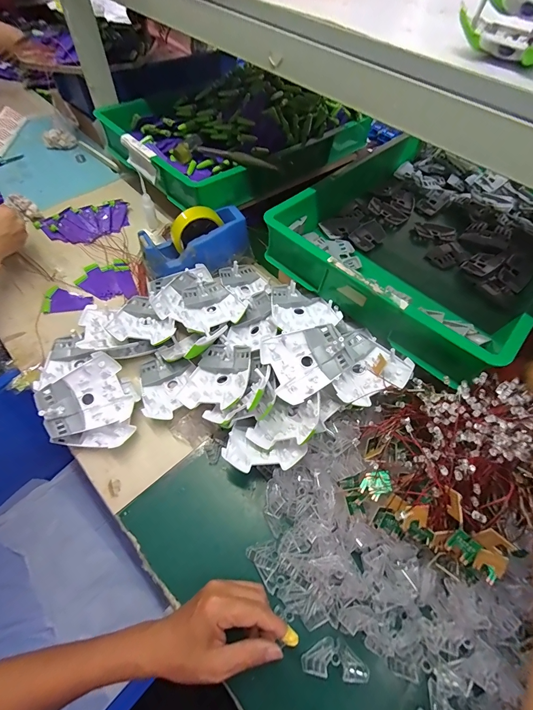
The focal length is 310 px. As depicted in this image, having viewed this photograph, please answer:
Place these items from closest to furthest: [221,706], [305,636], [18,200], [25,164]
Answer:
[305,636], [221,706], [18,200], [25,164]

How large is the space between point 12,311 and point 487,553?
75.6 centimetres

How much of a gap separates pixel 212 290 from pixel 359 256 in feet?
0.836

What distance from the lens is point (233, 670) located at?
0.931ft

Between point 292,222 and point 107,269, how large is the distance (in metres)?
0.372

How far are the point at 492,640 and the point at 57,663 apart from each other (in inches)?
17.20

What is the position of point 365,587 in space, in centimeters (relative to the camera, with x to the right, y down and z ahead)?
(10.8, 25.3, 34.1)

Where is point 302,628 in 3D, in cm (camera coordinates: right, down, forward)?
(4.0, 30.7, 35.2)

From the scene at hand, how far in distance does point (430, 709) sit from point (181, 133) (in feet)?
3.157

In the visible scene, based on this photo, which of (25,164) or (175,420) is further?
(25,164)

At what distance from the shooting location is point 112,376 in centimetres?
45.1

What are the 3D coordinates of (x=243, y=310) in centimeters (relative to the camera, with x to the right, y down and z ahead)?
(-3.7, -7.1, 49.9)

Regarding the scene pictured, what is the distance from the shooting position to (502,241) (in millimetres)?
545

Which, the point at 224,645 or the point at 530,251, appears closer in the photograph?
the point at 224,645

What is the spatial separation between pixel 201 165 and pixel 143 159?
112 mm

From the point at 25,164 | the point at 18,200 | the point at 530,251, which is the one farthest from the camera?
the point at 25,164

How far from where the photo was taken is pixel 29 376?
1.584ft

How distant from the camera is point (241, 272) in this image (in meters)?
0.617

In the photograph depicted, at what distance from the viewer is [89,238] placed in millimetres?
655

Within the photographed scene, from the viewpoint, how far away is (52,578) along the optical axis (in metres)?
0.645

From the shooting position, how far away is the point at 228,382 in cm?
44.1

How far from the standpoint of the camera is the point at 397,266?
53.6cm

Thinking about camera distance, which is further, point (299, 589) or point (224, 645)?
point (299, 589)
